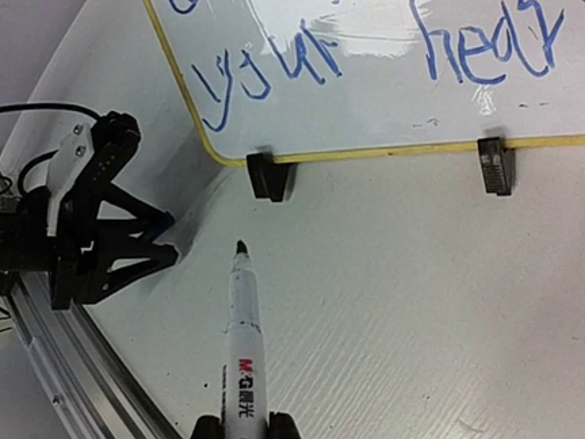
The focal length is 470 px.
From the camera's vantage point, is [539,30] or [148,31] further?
[148,31]

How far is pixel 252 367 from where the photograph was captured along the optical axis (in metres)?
0.10

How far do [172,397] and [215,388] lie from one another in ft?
0.15

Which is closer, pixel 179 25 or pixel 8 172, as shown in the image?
pixel 179 25

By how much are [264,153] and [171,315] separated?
0.16 m

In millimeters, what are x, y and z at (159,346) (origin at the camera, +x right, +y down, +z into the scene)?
(-109, 106, 367)

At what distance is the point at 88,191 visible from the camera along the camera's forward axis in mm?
291

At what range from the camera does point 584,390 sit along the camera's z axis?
20.8 cm

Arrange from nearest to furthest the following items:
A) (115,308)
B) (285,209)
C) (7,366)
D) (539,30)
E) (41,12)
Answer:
(539,30) → (285,209) → (115,308) → (7,366) → (41,12)

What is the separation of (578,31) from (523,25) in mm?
29

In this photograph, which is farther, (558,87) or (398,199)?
(398,199)

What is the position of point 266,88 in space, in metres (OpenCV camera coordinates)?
(-0.016, -0.082, 0.286)

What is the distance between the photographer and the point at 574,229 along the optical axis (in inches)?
9.17

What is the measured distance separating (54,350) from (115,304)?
9.7 centimetres

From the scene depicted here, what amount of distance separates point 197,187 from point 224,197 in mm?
34

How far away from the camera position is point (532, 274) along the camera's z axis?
0.787 feet

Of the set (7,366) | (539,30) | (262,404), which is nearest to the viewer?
(262,404)

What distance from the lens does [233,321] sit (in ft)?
0.37

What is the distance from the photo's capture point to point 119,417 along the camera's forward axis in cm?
35.7

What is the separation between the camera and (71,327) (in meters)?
0.42

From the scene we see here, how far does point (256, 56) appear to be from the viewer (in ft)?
0.90

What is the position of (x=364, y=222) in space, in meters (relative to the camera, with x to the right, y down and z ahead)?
(0.047, 0.002, 0.302)

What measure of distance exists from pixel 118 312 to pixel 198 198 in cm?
13.2
